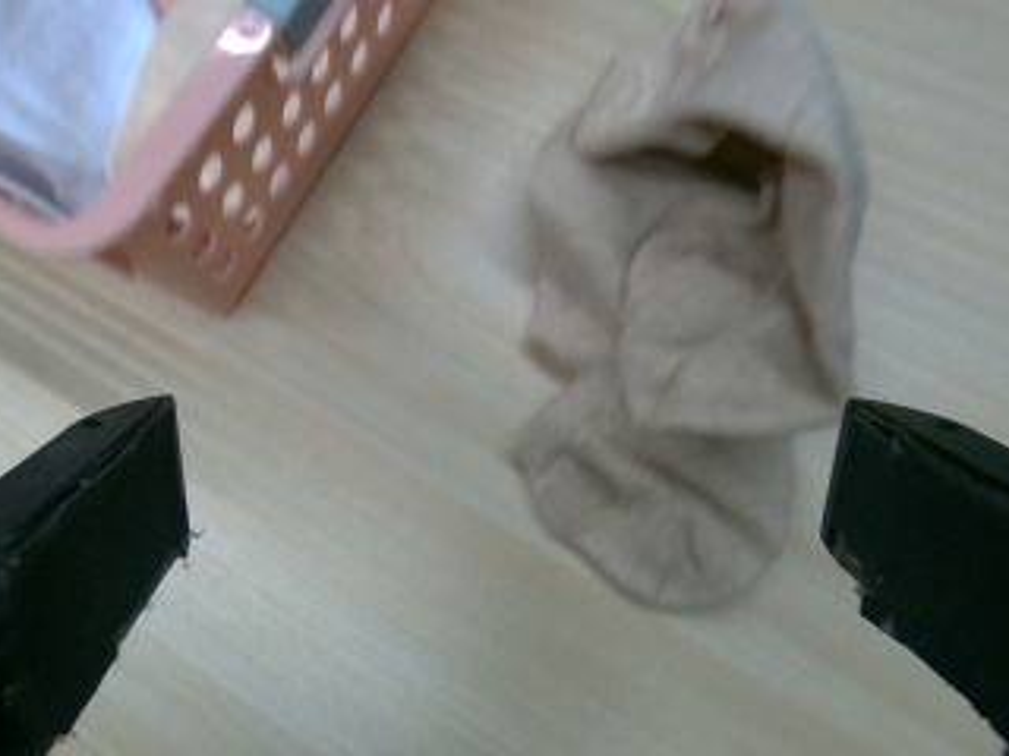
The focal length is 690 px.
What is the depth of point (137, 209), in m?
0.135
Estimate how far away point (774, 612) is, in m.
0.186
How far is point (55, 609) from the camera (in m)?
0.064
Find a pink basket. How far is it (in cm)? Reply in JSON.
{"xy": [193, 212], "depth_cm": 16.7}
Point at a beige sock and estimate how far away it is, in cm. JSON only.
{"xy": [698, 177], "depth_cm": 20.9}
